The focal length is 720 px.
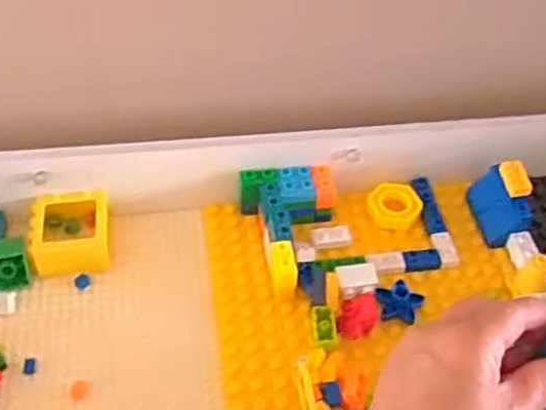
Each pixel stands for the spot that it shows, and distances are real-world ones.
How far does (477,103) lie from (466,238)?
628mm

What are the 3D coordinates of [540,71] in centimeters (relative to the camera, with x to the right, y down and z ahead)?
(42.1, -21.1, 112.2)

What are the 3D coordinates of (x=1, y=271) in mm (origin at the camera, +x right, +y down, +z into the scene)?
(-212, 52, 562)

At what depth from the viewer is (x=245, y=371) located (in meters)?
0.525

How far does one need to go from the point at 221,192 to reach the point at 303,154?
8.0 cm

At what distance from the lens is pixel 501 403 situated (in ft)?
0.956

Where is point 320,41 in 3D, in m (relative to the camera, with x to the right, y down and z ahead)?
(0.078, -0.269, 1.180)

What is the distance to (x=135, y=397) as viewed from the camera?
516mm

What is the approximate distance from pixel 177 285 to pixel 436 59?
78.0cm

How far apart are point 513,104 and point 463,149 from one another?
41.9 cm

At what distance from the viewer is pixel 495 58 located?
46.38 inches

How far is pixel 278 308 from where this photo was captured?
0.566m

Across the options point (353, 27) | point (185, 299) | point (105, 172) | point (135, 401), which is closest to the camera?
point (135, 401)

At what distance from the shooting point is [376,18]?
1.207 metres

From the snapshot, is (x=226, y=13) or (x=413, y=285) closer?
(x=413, y=285)

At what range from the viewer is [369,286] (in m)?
0.570

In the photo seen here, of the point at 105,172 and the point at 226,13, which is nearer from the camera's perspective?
the point at 105,172

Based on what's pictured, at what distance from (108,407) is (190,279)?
12.6cm

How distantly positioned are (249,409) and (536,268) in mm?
255

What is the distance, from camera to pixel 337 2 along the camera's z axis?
1170 mm

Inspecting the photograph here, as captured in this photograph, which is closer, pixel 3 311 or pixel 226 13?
pixel 3 311

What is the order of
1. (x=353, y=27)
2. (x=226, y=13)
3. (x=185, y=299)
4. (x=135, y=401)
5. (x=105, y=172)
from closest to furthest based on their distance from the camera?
(x=135, y=401), (x=185, y=299), (x=105, y=172), (x=226, y=13), (x=353, y=27)

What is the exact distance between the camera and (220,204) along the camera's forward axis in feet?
2.090
